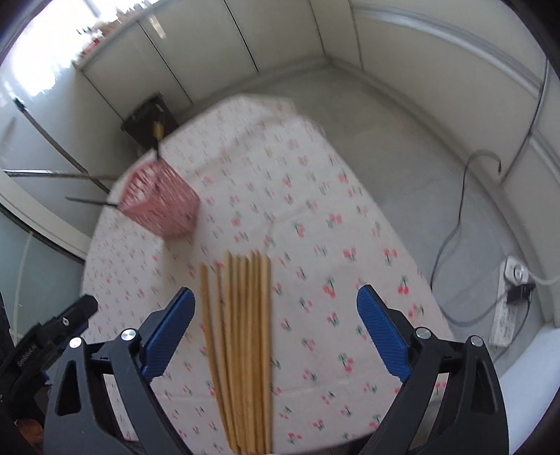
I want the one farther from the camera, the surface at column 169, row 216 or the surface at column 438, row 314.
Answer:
Probably the surface at column 169, row 216.
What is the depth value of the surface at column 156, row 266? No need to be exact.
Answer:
30 cm.
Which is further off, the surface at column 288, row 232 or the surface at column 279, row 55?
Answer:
The surface at column 279, row 55 is further away.
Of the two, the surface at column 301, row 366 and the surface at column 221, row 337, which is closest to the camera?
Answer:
I'd say the surface at column 301, row 366.
